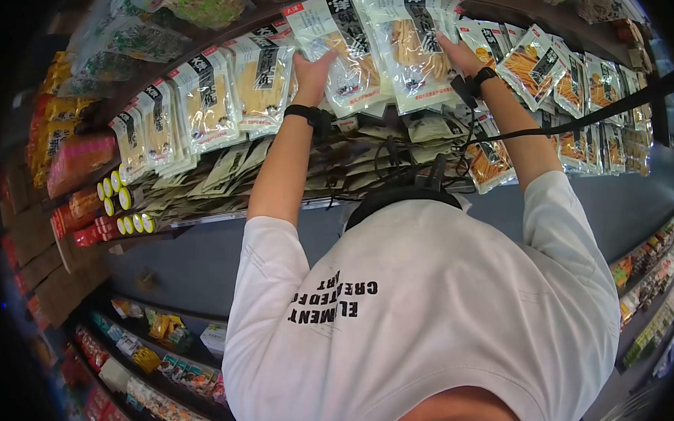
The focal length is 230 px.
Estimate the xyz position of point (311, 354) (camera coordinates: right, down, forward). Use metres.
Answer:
(-0.023, 0.119, 0.165)

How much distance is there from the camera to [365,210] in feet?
1.336

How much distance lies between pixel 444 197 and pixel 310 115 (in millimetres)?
286

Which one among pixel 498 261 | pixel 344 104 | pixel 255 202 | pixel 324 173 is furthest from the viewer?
pixel 324 173

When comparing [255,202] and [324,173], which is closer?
[255,202]

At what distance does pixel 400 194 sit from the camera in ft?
1.328

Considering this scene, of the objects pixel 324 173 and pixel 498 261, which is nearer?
pixel 498 261

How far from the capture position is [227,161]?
2.148ft

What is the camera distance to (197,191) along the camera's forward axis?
2.008ft

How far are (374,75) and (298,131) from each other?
0.706ft

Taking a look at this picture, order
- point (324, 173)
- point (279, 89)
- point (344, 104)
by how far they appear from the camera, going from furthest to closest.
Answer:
point (324, 173)
point (279, 89)
point (344, 104)

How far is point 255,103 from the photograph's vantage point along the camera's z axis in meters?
0.518

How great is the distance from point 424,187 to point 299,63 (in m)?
0.345

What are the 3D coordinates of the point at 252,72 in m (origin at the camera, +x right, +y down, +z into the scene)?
(-0.222, -0.352, 0.492)

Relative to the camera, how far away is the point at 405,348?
6.07 inches

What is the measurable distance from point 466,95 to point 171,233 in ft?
4.004

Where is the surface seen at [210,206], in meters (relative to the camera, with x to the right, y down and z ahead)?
(-0.407, -0.014, 0.667)

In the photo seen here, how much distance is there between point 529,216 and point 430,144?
319 millimetres

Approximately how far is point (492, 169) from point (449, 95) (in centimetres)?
30.3

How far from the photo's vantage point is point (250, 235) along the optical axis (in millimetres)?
296

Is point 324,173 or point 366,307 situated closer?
point 366,307

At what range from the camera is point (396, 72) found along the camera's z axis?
0.372 m

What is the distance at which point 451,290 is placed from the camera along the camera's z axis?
19.5cm
